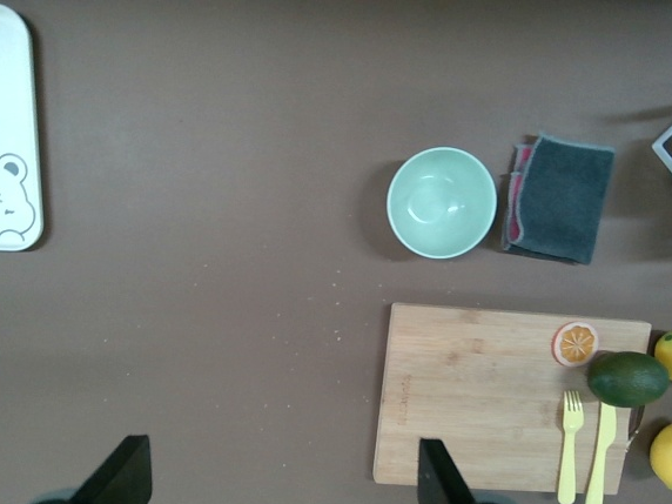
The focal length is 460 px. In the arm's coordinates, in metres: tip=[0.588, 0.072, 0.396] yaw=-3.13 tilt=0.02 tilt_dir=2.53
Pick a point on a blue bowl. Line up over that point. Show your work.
Blue bowl: pixel (442, 193)
Spot straight below the gripper: (301, 290)
Gap right in the picture ≈ 0.167 m
Gap up in the picture ≈ 0.115 m
Picture right, in the arm's axes = (cos(yaw), sin(yaw)) = (cos(-3.13), sin(-3.13)) = (-1.000, -0.012)
Picture up, in the arm's axes = (-sin(yaw), cos(yaw)) = (0.012, -1.000)
Move = gap right * picture right + gap up * picture up = 0.167 * (-1.000, -0.012) + 0.115 * (0.012, -1.000) = (-0.166, -0.117) m
New position = tip + move = (0.588, 0.072) + (-0.166, -0.117) = (0.422, -0.045) m
Distance to move = sqrt((-0.166)^2 + (-0.117)^2) = 0.203 m
Lined up already (within 0.02 m)? 0.203 >= 0.02, so no
